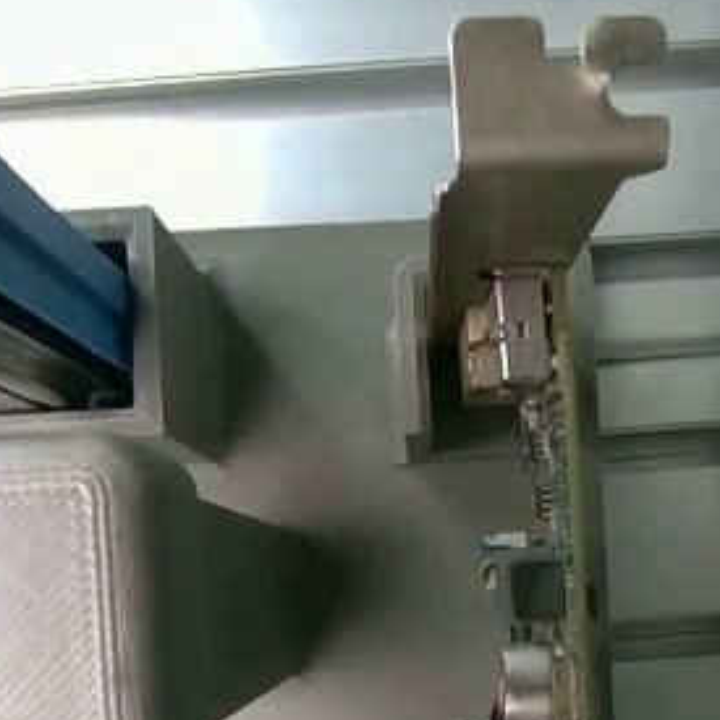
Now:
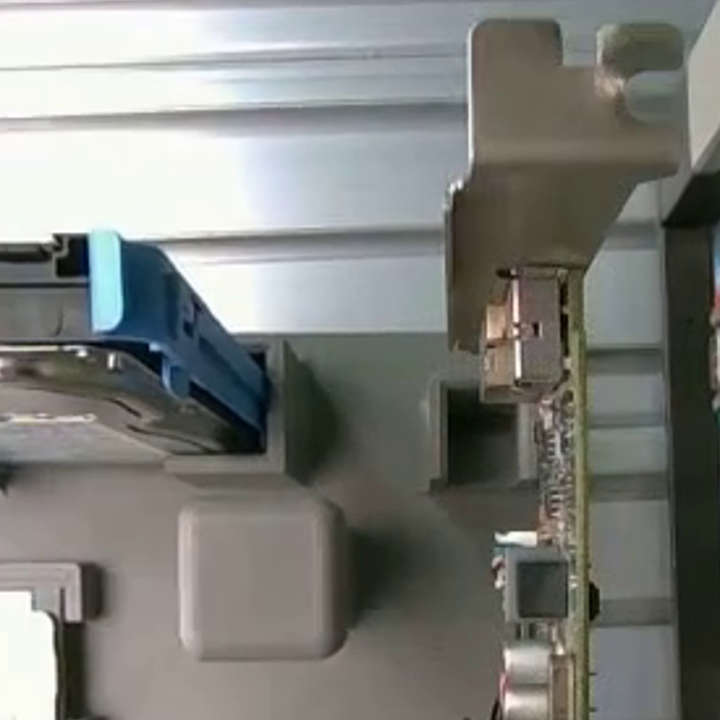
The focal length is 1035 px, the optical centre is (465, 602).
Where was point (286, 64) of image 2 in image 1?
out of view
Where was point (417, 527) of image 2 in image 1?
[390, 516]
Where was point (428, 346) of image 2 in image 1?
[397, 242]
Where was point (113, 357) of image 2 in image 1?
out of view
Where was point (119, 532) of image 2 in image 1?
out of view
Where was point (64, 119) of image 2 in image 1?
out of view
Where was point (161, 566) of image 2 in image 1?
hidden
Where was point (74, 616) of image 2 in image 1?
out of view
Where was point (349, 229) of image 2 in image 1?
[270, 73]
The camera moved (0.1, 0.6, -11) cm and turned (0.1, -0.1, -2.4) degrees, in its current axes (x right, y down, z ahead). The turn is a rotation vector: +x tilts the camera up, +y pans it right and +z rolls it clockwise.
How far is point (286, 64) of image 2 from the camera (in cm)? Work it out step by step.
Match in image 1: out of view, so can't triangulate
Depth ≈ 32.0 cm
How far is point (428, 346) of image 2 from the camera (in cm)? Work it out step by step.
Match in image 1: (397, 242)
Lens distortion: small
With the camera's turn undone = (397, 242) rotated by (-0.1, 0.1, 2.4) degrees = (414, 242)
Shift in y = 242 − 346 = -104 px
Pixels from centre = 242 − 602 = -360 px
Depth = (focal length × move down − pixels from centre × move ahead) ÷ shift = (1035 × 0.6 − (-360) × (-11)) ÷ (-104) = (621 − 3960) ÷ (-104) = -3339 ÷ (-104) = 32.1 cm
